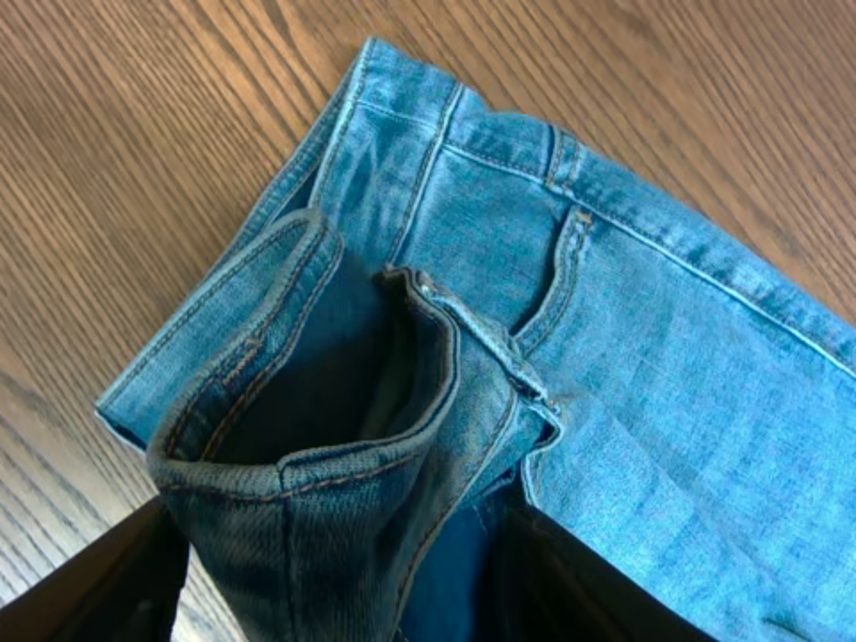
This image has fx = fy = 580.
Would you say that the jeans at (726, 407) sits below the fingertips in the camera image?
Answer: No.
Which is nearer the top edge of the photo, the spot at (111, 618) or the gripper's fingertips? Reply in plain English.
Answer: The gripper's fingertips are nearer the top of the photo than the spot at (111, 618).
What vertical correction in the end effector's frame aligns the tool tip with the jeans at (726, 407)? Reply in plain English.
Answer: The up/down offset of the jeans at (726, 407) from the tool axis, in gripper coordinates, is 5.7 cm down.
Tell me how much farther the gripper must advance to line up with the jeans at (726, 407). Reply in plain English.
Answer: Ignoring sideways offset, the jeans are ahead of the fingertips along the gripper's axis by 11.8 cm.
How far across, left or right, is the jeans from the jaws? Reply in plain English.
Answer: Measured left/right from the fingertips, the jeans sit 14.9 cm right.
